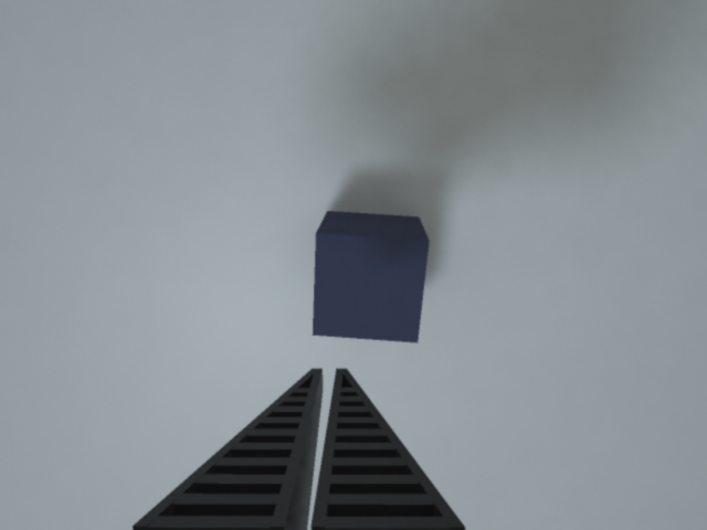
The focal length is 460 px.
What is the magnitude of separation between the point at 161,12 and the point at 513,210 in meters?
0.174

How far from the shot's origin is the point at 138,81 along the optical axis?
0.201 metres

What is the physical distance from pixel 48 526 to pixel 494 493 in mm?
273

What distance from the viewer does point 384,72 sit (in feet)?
0.640

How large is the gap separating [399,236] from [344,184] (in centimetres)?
4.9

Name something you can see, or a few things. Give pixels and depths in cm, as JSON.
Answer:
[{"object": "block", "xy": [369, 276], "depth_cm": 17.8}]

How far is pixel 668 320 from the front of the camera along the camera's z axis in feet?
0.735

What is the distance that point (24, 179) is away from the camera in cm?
21.7

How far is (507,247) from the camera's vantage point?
0.710 ft

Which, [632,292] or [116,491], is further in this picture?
[116,491]

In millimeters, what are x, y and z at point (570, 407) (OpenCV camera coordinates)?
(114, 75, 242)

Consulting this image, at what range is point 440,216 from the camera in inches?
8.40

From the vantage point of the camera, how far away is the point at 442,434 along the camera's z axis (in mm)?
250

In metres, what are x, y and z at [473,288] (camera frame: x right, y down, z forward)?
(0.058, 0.012, 0.224)

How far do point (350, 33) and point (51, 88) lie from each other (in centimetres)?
13.5

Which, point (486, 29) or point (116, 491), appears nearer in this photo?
point (486, 29)

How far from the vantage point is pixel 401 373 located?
0.240 m

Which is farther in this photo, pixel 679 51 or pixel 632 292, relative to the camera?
pixel 632 292
